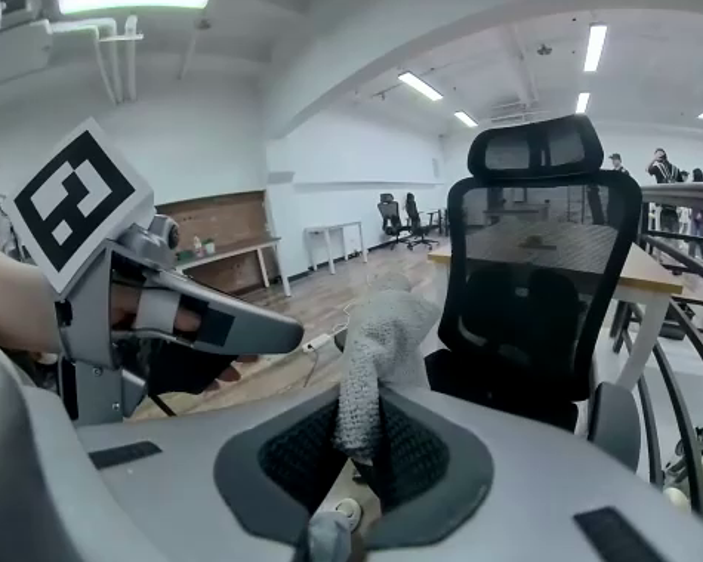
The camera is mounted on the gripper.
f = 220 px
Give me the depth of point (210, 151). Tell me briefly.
From the viewpoint of this photo, point (210, 151) is 8ft away.
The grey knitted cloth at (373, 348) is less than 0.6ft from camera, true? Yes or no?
Yes.
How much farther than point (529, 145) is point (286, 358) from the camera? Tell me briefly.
The depth of point (286, 358) exceeds that of point (529, 145) by 4ft.
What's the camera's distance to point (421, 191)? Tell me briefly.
Point (421, 191) is at a depth of 17ft.
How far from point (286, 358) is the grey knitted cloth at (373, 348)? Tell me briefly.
The segment joining the grey knitted cloth at (373, 348) and point (286, 358) has a length of 5ft.
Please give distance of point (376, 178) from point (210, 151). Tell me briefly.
The 3D distance between point (376, 178) and point (210, 151) comes to 10ft.
